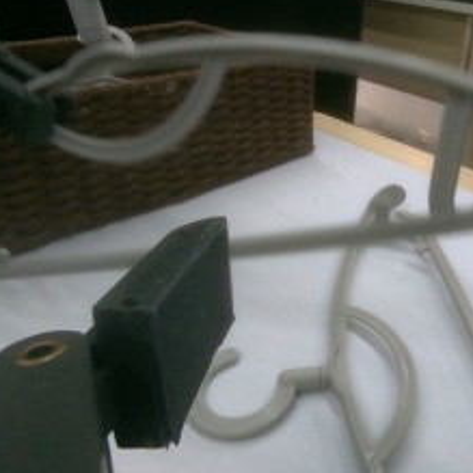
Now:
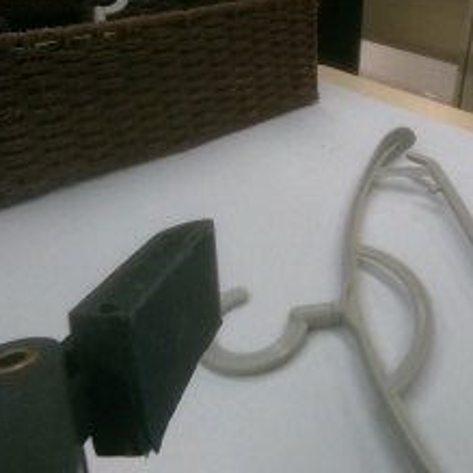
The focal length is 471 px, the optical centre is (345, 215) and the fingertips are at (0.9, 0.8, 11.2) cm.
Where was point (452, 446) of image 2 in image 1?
out of view
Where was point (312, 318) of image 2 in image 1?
[300, 382]
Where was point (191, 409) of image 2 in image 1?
out of view
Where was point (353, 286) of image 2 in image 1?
[340, 348]
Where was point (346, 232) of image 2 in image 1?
[336, 291]
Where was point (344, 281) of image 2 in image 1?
[332, 344]
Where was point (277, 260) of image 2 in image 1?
[268, 319]
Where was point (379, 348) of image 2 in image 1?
[363, 412]
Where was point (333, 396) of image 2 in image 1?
[318, 464]
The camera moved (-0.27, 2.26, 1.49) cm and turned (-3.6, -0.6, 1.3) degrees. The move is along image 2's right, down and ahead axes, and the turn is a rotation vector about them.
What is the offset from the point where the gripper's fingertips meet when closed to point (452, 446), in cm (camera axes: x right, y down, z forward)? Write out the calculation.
Match in image 1: out of view, so can't triangulate
Estimated depth: about 21.1 cm
Right of the camera = (x - centre x) * depth / focal length = (452 - 345) * 21.1 / 471 = 4.8 cm
Down from the camera = (y - centre y) * depth / focal length = (446 - 215) * 21.1 / 471 = 10.3 cm
Offset = (right, down, depth) - fingertips = (4.8, 10.3, 21.1) - (0.9, 0.8, 11.2) = (3.9, 9.5, 9.9) cm
Between the fingers? no
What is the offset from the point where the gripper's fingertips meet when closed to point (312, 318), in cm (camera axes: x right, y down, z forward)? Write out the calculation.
Match in image 1: (300, 382)
Lens distortion: small
Corrected for the turn = (300, 382) rotated by (3.6, 0.6, -1.3) degrees = (309, 350)
Disparity in y = 350 - 318 = 32 px
Pixels from centre = 350 - 215 = 135 px
Depth = (focal length * move down - pixels from centre * move ahead) / disparity = (471 * 2.26 - 135 * 1.49) / 32 = (1064.46 - 201.15) / 32 = 863.31 / 32 = 27.0 cm
Right of the camera = (x - centre x) * depth / focal length = (312 - 345) * 27.0 / 471 = -1.9 cm
Down from the camera = (y - centre y) * depth / focal length = (318 - 215) * 27.0 / 471 = 5.9 cm
Offset = (right, down, depth) - fingertips = (-1.9, 5.9, 27.0) - (0.9, 0.8, 11.2) = (-2.8, 5.1, 15.8) cm
Between the fingers? no
